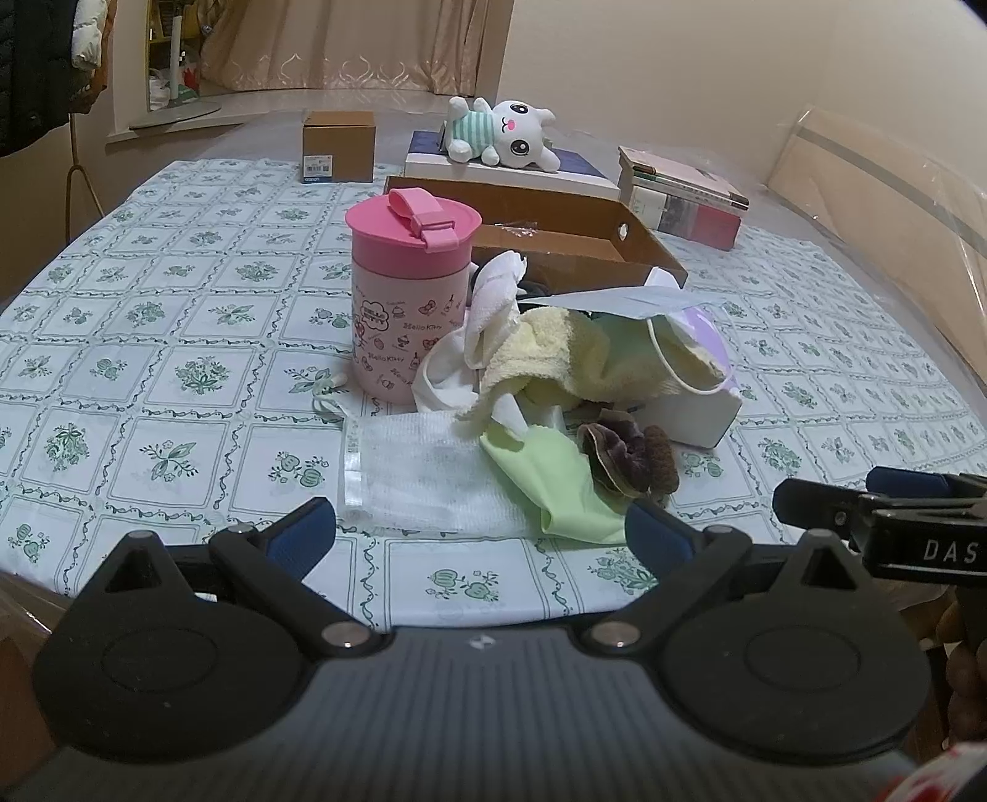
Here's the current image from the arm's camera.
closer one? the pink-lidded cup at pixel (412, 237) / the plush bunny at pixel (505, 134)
pink-lidded cup
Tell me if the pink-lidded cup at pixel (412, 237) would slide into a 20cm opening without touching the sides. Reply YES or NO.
YES
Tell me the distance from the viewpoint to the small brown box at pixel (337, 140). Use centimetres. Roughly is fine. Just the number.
65
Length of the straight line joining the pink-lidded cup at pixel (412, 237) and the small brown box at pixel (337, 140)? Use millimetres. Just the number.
538
